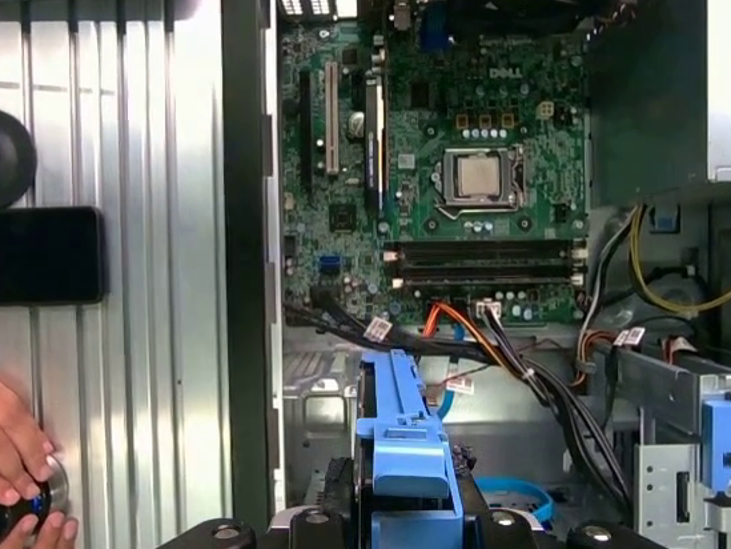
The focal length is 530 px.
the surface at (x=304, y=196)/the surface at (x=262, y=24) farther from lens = the surface at (x=304, y=196)
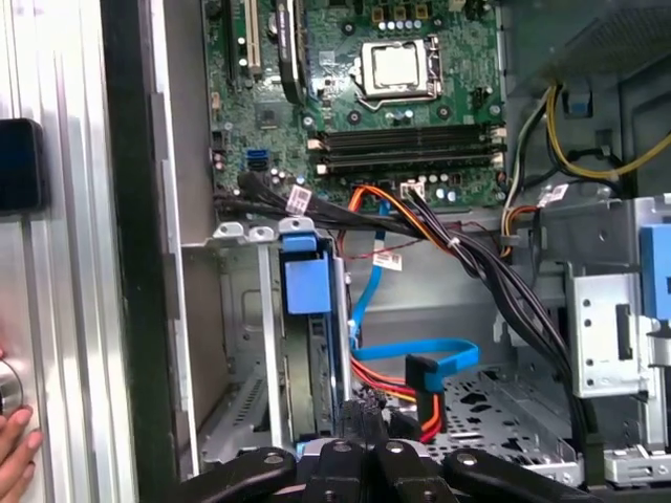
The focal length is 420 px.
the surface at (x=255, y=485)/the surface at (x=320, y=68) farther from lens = the surface at (x=320, y=68)
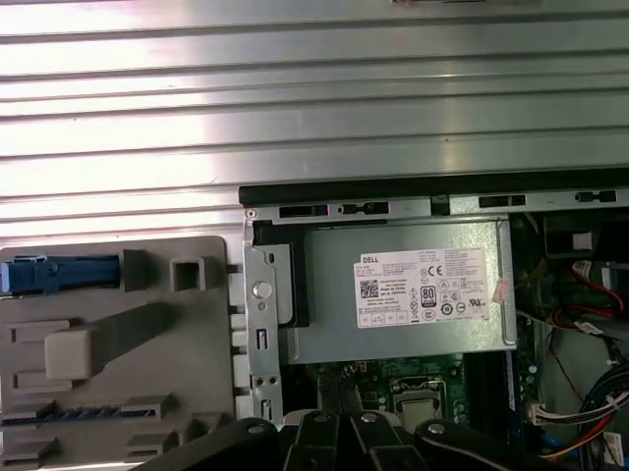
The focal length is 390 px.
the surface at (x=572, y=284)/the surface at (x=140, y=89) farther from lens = the surface at (x=140, y=89)
